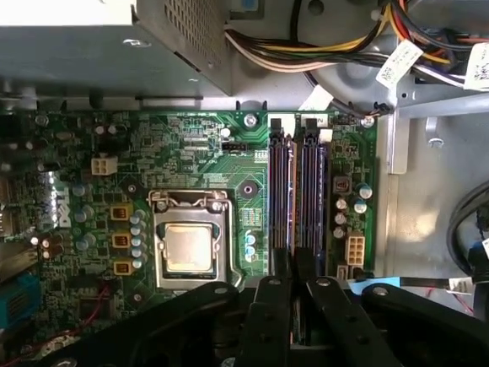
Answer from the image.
Question: Camera directions only: what left/right, up/down and forward/back move takes the motherboard @ (128, 209) to the square silver processor @ (189, 240)?
Answer: right by 3.9 centimeters, then down by 1.9 centimeters, then forward by 0.0 centimeters

Question: Is the square silver processor less wide than 2 centimeters?
Answer: no

